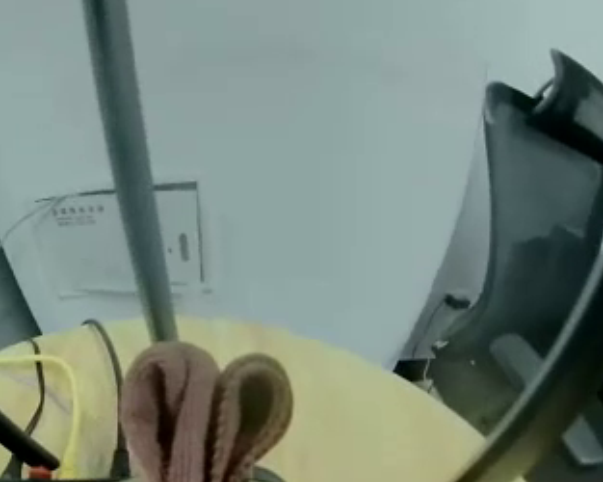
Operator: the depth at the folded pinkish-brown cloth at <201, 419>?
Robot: 6.9cm
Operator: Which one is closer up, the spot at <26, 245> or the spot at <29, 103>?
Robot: The spot at <29, 103>
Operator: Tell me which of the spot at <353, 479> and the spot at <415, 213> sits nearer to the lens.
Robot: The spot at <353, 479>
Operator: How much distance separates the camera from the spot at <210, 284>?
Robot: 51.7cm
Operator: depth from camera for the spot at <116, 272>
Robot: 44.7cm
